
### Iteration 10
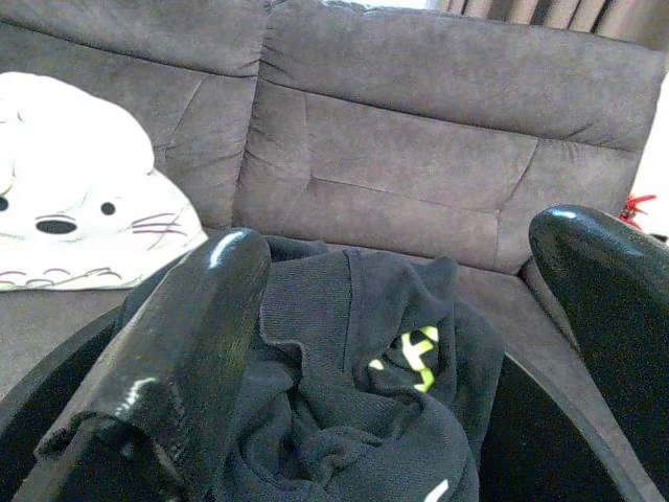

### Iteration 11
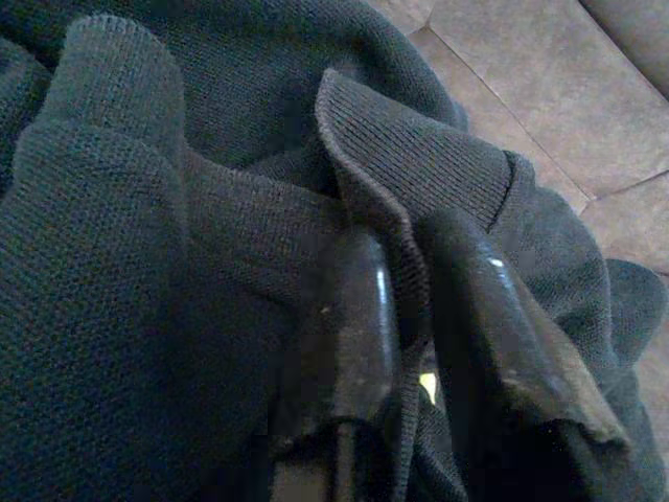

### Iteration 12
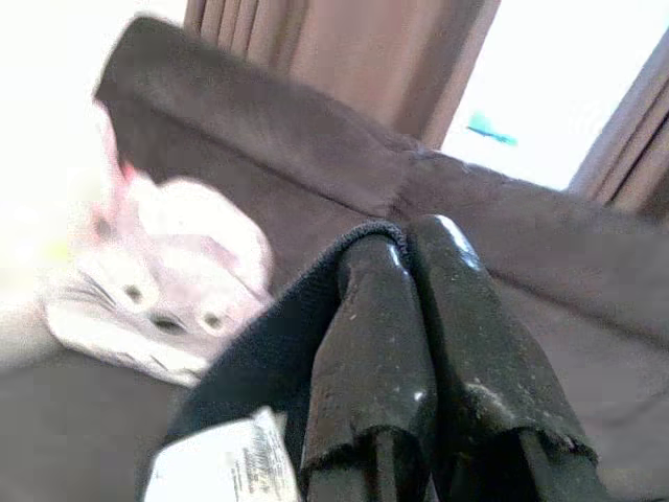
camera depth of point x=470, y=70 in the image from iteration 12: 105.2cm
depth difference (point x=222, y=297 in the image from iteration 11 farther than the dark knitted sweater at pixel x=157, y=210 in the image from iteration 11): 2.0cm
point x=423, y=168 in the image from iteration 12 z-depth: 93.2cm
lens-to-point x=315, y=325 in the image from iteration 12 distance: 10.4cm
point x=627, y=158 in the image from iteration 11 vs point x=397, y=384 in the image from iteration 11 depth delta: 63.7cm
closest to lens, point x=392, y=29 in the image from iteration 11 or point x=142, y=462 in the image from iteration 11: point x=142, y=462 in the image from iteration 11
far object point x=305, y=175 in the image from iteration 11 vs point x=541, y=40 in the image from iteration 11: point x=541, y=40 in the image from iteration 11
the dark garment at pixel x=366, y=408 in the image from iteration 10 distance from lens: 20.6cm
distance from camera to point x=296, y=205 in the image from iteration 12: 93.6cm
